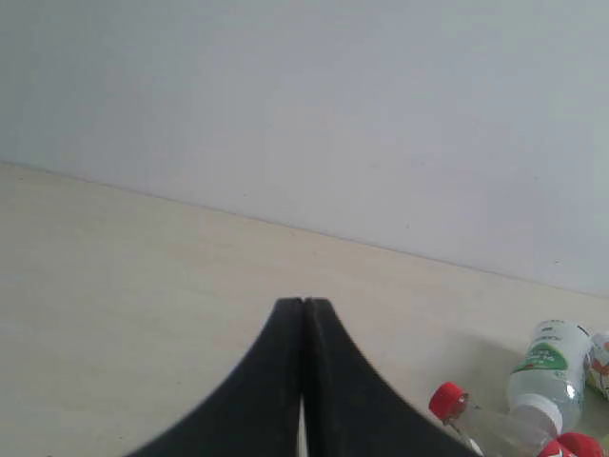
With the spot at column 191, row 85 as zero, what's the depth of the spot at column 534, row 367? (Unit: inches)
Roughly -7 inches.
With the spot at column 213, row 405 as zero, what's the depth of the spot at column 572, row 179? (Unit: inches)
Roughly 24 inches.
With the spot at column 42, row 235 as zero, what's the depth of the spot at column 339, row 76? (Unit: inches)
Roughly 3 inches.
